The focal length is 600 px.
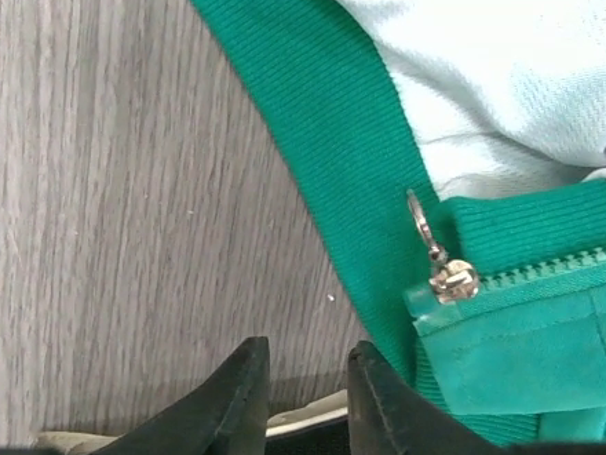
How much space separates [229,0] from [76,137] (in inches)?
2.16

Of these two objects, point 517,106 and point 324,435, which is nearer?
point 517,106

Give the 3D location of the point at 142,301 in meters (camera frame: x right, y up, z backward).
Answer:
(-0.048, -0.022, -0.180)

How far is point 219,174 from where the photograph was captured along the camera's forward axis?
0.585 ft

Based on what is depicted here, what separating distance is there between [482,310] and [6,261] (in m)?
0.130

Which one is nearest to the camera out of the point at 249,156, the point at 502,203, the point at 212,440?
the point at 212,440

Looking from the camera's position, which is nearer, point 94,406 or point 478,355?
point 478,355

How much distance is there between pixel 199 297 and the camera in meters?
0.185

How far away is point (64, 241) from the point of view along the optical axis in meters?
0.169

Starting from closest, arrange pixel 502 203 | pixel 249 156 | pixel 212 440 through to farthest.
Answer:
pixel 212 440
pixel 502 203
pixel 249 156

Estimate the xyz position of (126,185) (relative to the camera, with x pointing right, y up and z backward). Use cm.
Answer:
(-5.0, 1.2, -17.1)

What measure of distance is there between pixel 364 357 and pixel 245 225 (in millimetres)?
75

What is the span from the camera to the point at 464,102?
170 mm

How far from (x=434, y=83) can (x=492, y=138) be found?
2.9cm

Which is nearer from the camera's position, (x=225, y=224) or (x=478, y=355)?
(x=478, y=355)

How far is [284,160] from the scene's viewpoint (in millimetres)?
183

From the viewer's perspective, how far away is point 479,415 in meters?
0.177

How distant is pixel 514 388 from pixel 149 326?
10.8cm

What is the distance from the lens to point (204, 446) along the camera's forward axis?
0.256 ft

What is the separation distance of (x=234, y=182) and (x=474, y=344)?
8.3 centimetres

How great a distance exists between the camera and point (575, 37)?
153 mm

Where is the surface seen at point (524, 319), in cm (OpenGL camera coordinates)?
(5.7, -2.4, -15.1)

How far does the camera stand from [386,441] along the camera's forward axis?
0.260 feet
